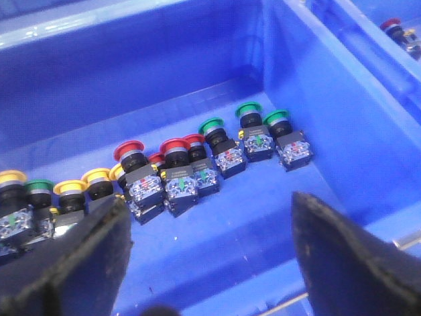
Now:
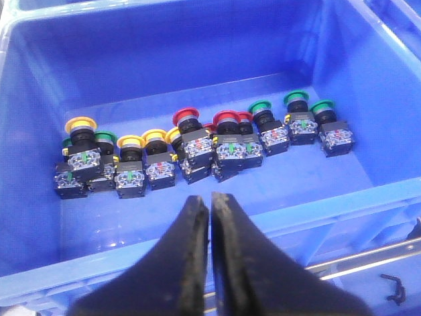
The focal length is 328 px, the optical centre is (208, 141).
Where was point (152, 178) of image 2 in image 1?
hidden
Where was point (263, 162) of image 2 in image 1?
[220, 187]
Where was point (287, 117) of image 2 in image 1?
[241, 133]
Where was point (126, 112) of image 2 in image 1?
[64, 148]
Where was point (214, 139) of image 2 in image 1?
[162, 174]
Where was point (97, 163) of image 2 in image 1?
[28, 225]
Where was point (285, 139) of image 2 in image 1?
[241, 159]
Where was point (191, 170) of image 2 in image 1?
[141, 212]
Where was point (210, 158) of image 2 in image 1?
[160, 196]
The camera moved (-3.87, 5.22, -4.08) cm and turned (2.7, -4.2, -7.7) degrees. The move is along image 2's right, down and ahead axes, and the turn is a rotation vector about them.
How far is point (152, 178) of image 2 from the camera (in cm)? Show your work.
Same point in image 1: hidden, so can't triangulate
Estimated depth ≈ 41.4 cm
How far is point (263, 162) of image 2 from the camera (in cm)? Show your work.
Same point in image 1: (220, 187)
Lens distortion: small
Corrected for the turn = (220, 187) rotated by (-2.7, 4.2, 7.7) degrees = (237, 206)
Parallax in y = 206 − 162 = 44 px
Pixels from centre = 206 − 141 = 65 px
Depth = (focal length × move down − pixels from centre × move ahead) / parallax = (328 × 5.22 − 65 × (-4.08)) / 44 = (1712.16 − (-265.2)) / 44 = 1977.36 / 44 = 44.9 cm
